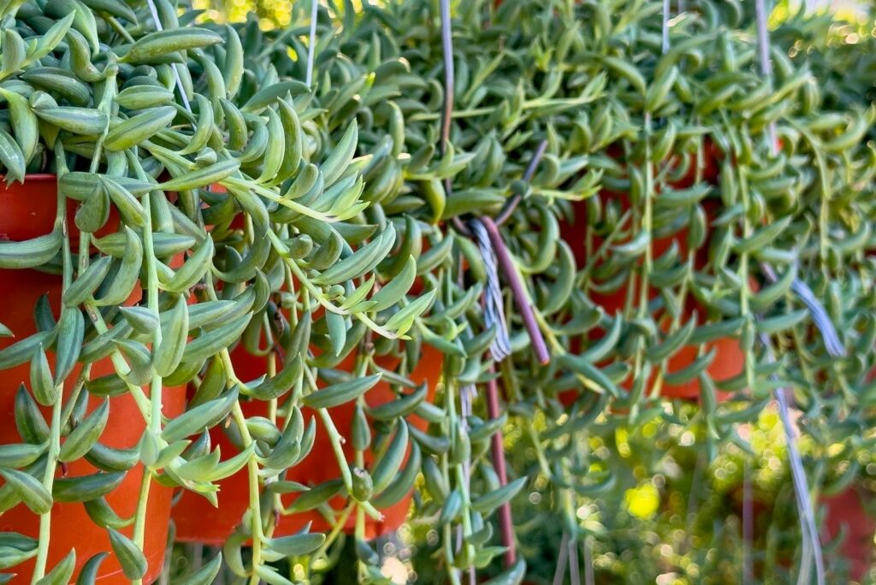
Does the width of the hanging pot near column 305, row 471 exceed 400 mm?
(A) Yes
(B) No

B

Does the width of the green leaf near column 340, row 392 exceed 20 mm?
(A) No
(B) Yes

A

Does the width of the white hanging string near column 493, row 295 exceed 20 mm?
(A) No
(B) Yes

A

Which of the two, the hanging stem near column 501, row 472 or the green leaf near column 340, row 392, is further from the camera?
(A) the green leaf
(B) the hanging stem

B

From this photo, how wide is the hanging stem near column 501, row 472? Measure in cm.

0.6 cm

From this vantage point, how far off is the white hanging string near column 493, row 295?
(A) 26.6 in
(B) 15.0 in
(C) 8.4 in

A

